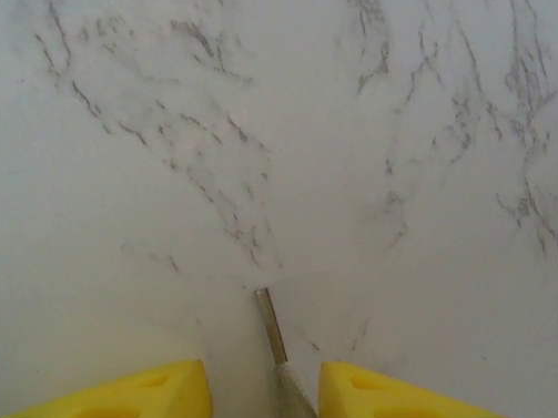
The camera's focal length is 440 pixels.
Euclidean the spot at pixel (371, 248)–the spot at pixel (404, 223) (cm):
1.2
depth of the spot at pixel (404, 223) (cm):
11.2
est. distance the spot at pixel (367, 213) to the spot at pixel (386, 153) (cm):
1.6
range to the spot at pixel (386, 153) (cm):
10.9
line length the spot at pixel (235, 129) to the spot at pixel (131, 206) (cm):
2.7
